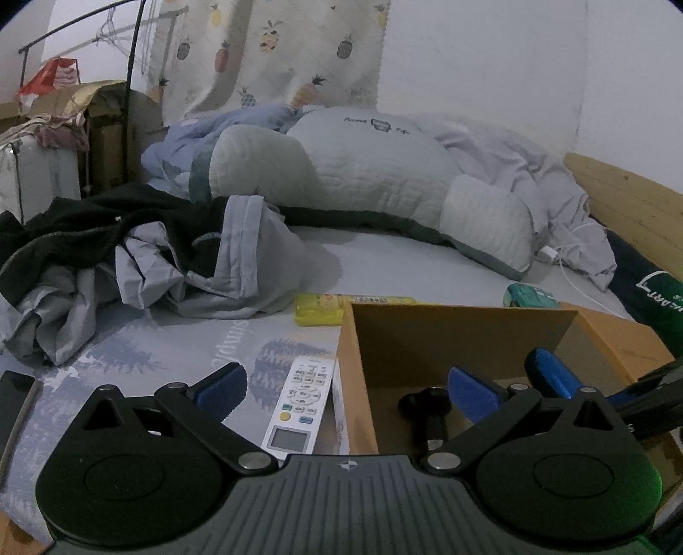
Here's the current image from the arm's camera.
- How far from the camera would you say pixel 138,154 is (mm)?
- About 1158 millimetres.
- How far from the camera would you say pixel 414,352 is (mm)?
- About 309 millimetres.
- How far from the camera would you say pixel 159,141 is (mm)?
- About 1168 millimetres.
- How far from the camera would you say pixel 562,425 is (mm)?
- About 65 millimetres.
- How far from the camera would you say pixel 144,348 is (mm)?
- About 323 millimetres.
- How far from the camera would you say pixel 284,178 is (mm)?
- About 574 millimetres.
